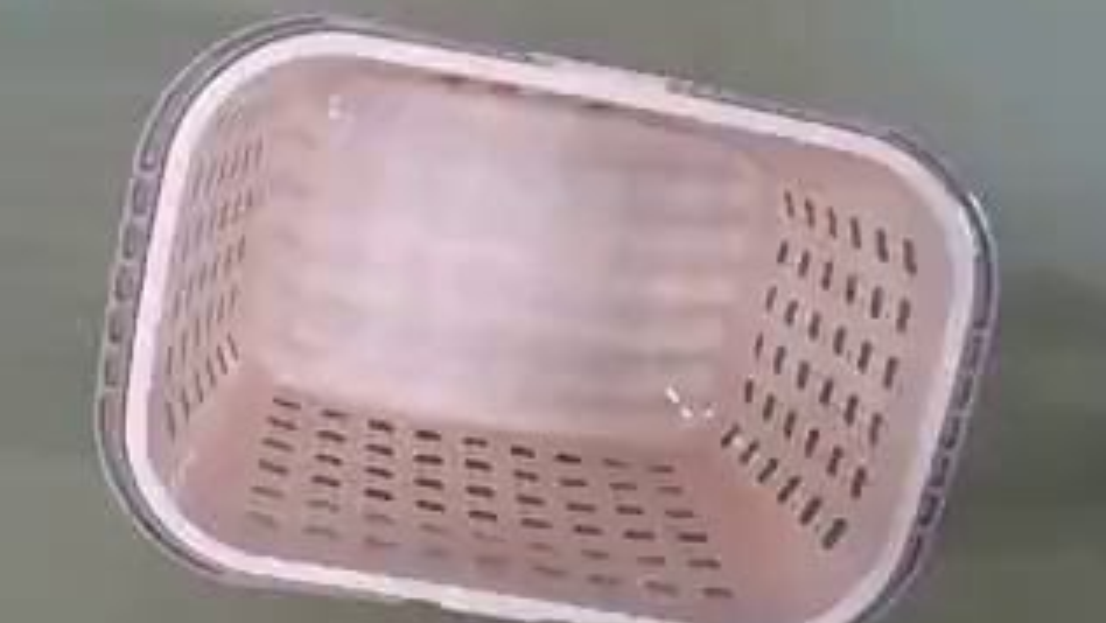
the pink basket broader than 50 centimetres
Return a boolean.
=> False
Can u tell how long the pink basket is
Tell me briefly.
=> 29.9 centimetres, roughly.
How far off is the pink basket from whoever took this picture? Answer in a sentence.
=> The camera is 64.0 centimetres from the pink basket.
